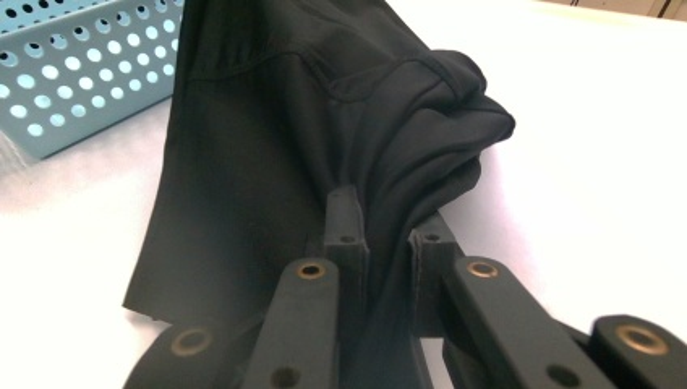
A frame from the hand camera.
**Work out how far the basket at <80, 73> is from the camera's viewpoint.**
25.2 cm

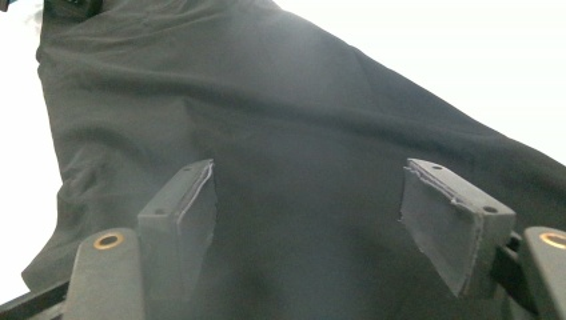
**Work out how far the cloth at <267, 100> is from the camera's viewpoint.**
19.0 cm

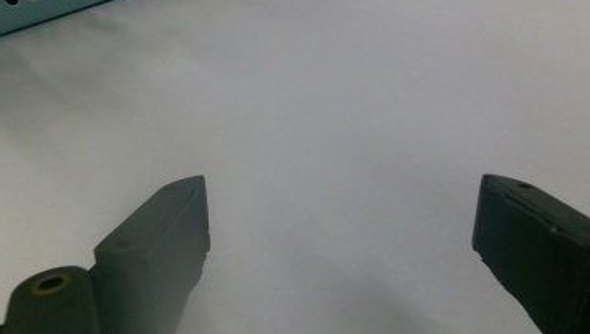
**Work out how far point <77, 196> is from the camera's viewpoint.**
18.7 cm

